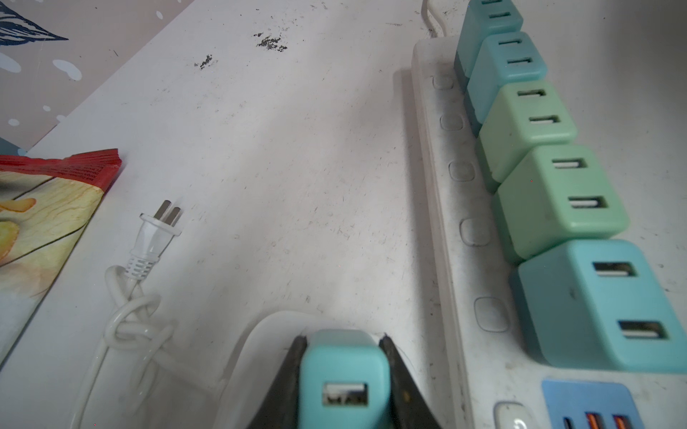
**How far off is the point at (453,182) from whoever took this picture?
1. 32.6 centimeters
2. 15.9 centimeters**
2. 15.9 centimeters

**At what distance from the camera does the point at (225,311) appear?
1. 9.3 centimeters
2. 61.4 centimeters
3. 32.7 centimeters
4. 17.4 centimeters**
4. 17.4 centimeters

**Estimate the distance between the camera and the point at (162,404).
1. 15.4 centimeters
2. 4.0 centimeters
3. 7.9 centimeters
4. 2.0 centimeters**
1. 15.4 centimeters

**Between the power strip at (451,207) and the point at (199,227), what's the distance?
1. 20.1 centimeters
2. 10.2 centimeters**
1. 20.1 centimeters

